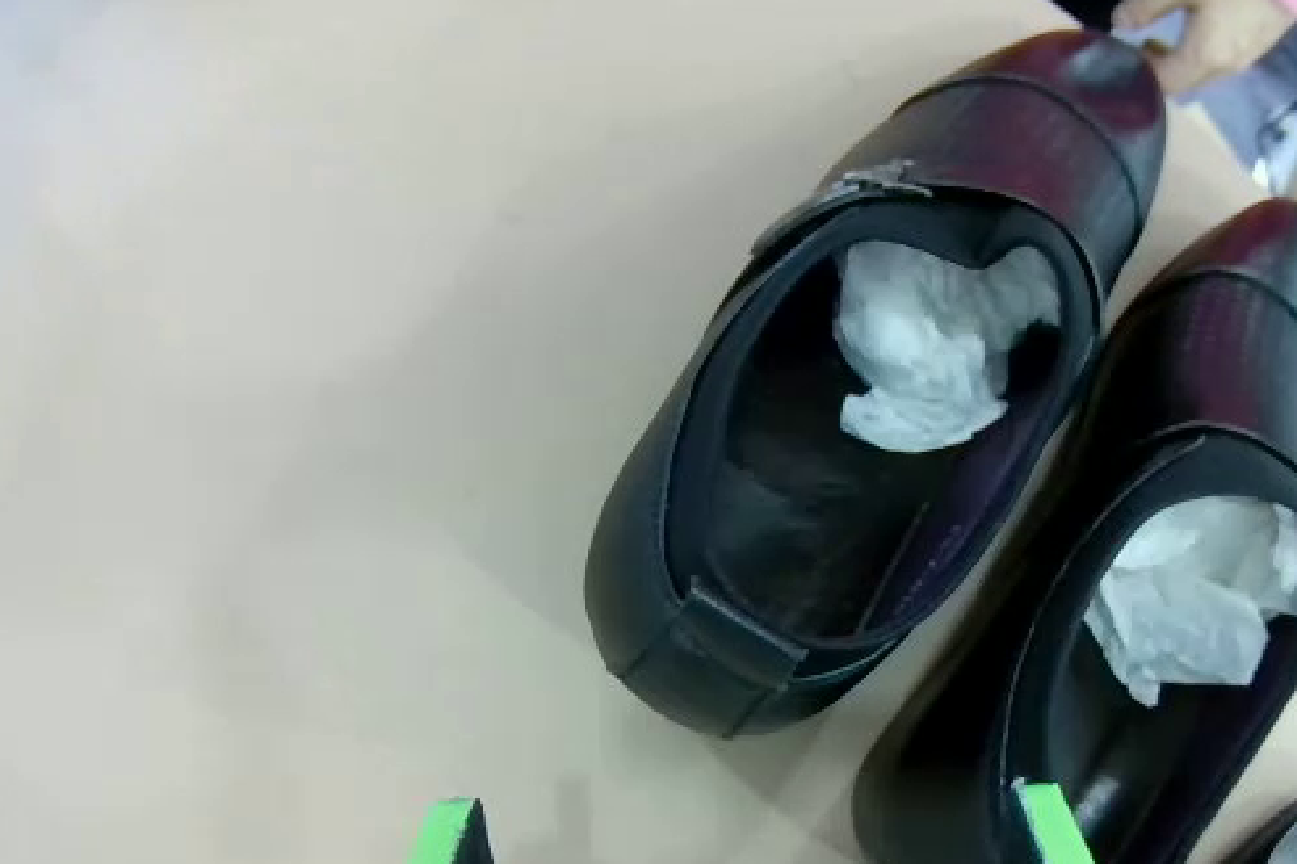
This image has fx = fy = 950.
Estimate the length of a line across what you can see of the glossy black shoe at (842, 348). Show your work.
True size ≈ 7.5 cm
Edges: (735, 284), (1033, 462)
Apparent size = sqrt((1033 - 735)^2 + (462 - 284)^2) = 347 px
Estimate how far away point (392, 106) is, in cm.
27.1
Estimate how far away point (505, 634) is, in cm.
25.3
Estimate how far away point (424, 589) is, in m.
0.252
